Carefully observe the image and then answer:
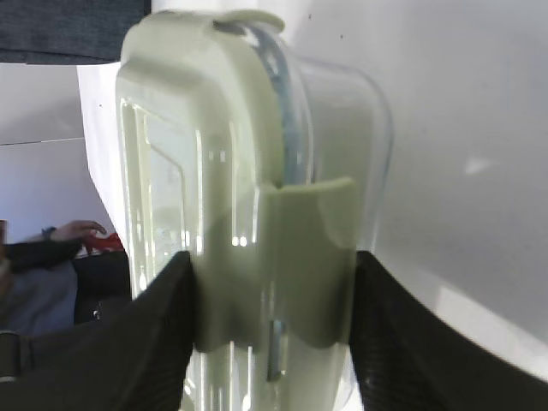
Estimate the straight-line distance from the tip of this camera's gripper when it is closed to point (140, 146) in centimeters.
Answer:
6.0

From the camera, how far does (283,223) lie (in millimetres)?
84

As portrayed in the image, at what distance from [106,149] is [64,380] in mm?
559

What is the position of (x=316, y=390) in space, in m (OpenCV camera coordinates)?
(0.010, 0.048, 0.102)

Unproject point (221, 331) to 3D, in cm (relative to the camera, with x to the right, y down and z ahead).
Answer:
(-1.3, 3.4, 10.0)

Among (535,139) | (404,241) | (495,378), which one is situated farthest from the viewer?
(404,241)

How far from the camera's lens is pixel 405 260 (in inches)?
4.98

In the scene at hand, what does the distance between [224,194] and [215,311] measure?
2.9 centimetres

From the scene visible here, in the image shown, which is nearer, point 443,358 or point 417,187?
point 443,358

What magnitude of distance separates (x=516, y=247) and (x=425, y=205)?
0.085ft

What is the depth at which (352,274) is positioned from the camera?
0.340 ft

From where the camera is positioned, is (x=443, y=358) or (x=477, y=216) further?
(x=477, y=216)

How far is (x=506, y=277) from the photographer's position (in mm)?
98

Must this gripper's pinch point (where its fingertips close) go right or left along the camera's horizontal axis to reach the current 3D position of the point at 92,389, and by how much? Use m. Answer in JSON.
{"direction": "left", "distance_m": 0.025}

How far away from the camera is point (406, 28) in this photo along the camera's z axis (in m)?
0.111

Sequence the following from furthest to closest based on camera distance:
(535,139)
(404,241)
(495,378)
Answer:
(404,241), (535,139), (495,378)

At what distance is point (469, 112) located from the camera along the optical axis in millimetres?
99

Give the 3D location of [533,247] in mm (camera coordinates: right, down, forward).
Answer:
(56, 12, 93)

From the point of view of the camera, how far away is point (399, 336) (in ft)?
0.251

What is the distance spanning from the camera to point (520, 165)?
9.2 centimetres

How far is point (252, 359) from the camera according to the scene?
95 mm

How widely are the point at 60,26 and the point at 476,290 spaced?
12.63 inches

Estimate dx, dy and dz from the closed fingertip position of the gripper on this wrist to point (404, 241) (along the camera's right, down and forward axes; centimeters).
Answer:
(3.9, -1.0, 0.5)

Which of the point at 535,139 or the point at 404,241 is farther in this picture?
the point at 404,241

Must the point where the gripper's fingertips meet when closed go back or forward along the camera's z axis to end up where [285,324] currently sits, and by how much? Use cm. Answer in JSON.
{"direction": "back", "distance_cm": 3.0}

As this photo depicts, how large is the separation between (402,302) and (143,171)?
91mm

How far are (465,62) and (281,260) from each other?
63 mm
